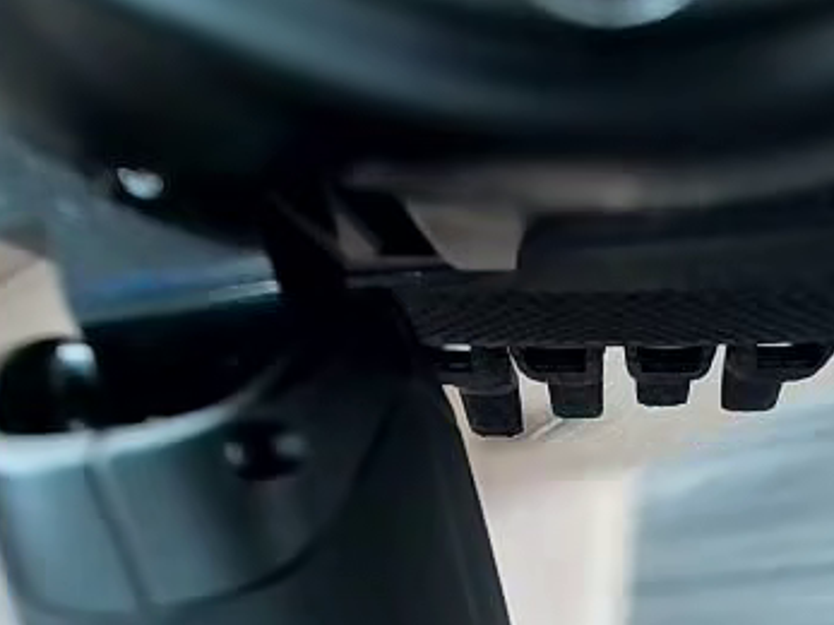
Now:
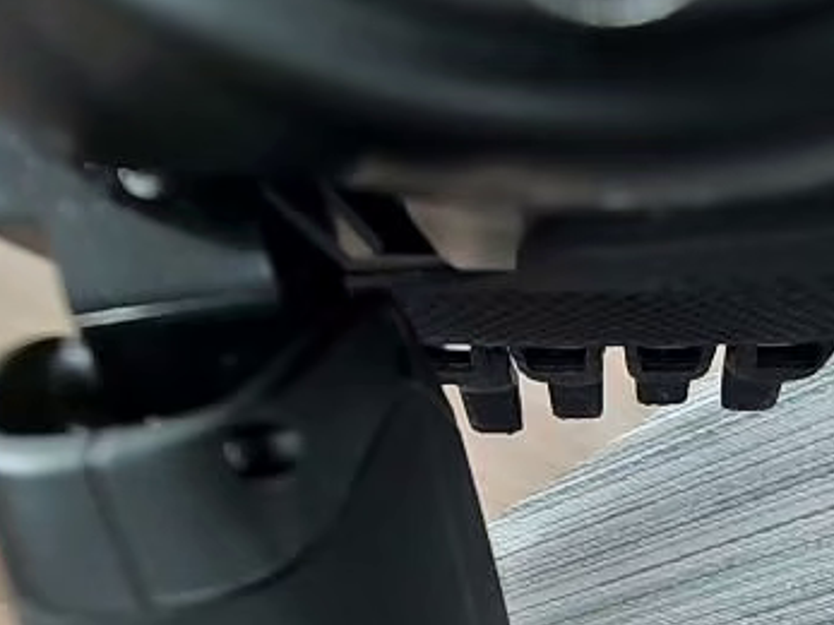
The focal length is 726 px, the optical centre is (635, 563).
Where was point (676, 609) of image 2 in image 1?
[814, 598]
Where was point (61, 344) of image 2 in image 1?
on the gripper
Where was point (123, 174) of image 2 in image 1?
on the gripper
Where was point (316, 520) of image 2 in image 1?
on the gripper
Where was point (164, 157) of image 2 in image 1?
on the gripper
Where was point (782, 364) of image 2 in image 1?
on the gripper
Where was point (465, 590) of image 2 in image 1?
on the gripper
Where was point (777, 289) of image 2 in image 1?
on the gripper
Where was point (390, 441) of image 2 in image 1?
on the gripper
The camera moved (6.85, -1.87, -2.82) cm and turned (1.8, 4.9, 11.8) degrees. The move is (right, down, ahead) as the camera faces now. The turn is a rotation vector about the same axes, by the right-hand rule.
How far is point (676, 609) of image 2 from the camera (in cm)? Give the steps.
Match in image 1: (814, 598)
Lens distortion: small
Without the rotation = (814, 598) rotated by (-1.8, -4.9, -11.8) degrees = (756, 589)
Parallax in x = 756 - 676 = 80 px
Pixels from centre = 756 - 635 = 121 px
Depth = (focal length * move right - pixels from centre * move ahead) / parallax = (726 * 6.85 - 121 * (-2.82)) / 80 = (4973.1 - (-341.22)) / 80 = 5314.32 / 80 = 66.4 cm
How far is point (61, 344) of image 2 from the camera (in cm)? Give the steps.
Match in image 1: it moves with the camera, so can't triangulate
Estimated depth ≈ 5.5 cm
